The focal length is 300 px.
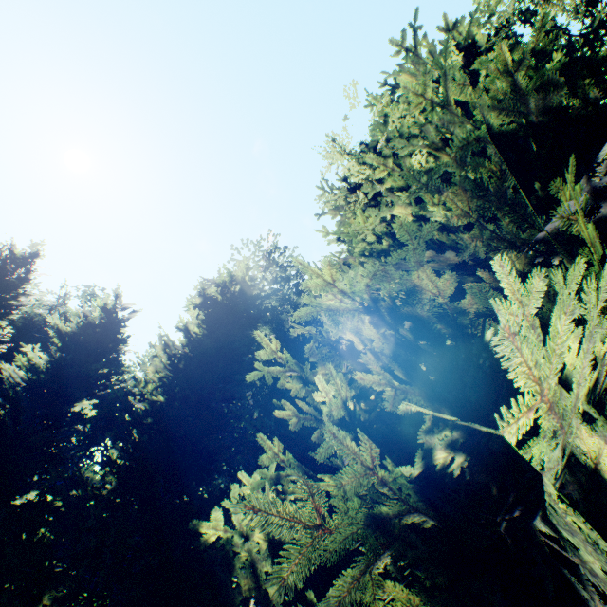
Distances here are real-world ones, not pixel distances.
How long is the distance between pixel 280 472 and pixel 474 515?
11.9 feet

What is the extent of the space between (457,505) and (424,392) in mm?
1314

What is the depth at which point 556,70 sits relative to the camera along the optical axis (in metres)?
6.33

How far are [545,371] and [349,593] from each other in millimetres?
2548

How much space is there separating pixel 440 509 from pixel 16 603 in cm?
1428

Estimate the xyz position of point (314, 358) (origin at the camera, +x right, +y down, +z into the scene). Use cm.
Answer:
(22, 112, 611)

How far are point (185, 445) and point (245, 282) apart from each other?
8.01 m

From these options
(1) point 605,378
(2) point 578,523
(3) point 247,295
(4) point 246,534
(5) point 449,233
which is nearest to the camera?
(2) point 578,523

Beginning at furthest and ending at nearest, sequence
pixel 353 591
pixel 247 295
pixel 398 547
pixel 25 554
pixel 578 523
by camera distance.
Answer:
pixel 247 295, pixel 25 554, pixel 398 547, pixel 353 591, pixel 578 523

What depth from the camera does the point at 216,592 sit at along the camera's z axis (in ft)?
27.2

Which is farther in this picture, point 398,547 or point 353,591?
point 398,547

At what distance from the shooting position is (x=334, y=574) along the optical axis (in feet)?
18.5

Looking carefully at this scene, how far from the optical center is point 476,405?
414 cm

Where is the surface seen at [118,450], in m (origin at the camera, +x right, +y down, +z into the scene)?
(-6.54, 5.17, 10.70)

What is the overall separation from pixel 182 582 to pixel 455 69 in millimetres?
14126

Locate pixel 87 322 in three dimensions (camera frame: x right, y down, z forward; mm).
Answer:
(-9164, 826, 12891)

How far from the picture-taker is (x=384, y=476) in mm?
3033

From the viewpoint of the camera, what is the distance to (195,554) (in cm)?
898

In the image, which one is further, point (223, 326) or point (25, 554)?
point (223, 326)

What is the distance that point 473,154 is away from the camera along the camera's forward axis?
21.1 ft

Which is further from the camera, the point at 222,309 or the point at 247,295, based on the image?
the point at 247,295

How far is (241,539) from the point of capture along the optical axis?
538cm

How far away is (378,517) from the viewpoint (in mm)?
2820
